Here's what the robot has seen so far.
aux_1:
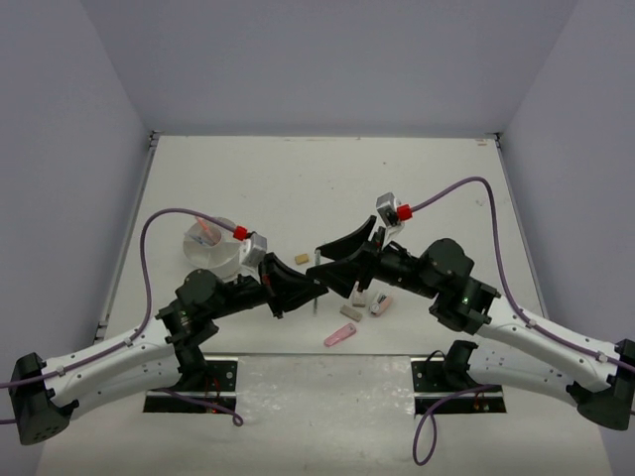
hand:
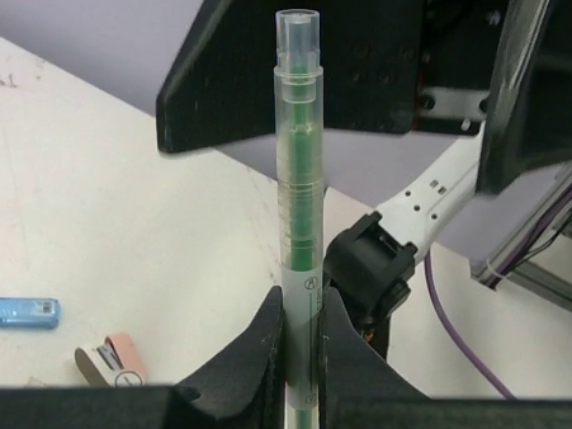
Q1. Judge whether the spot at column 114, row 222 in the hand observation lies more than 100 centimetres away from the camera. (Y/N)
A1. N

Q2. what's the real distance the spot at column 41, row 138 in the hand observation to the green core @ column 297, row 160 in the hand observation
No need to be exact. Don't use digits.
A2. sixty centimetres

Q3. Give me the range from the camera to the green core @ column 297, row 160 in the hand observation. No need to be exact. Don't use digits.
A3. ten centimetres

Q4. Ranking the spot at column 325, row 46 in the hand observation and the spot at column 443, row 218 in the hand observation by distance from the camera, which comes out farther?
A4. the spot at column 443, row 218 in the hand observation

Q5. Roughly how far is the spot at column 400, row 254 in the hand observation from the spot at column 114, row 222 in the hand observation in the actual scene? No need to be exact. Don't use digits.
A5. thirty-one centimetres

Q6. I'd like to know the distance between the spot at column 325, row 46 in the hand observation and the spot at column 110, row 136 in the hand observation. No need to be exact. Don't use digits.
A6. fifty-seven centimetres

